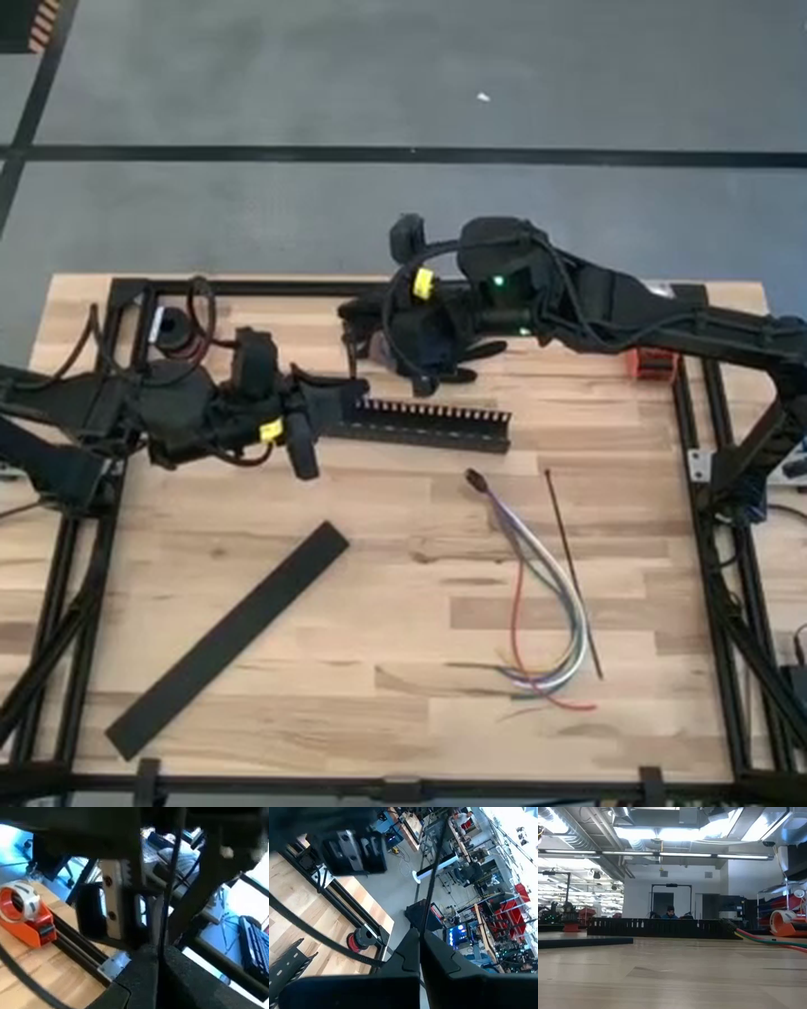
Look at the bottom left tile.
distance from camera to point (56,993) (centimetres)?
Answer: around 60.6 centimetres
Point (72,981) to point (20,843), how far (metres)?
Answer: around 3.238 metres
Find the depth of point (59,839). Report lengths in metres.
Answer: around 0.138 metres
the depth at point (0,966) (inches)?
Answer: around 22.8 inches
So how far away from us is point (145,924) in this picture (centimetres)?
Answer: around 18.4 centimetres
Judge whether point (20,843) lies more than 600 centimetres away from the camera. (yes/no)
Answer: no
